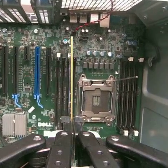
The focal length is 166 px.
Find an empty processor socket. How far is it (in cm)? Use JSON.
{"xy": [96, 99], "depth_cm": 32.5}
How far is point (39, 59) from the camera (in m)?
0.31
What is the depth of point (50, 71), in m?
0.32
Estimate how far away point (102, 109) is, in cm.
32.6
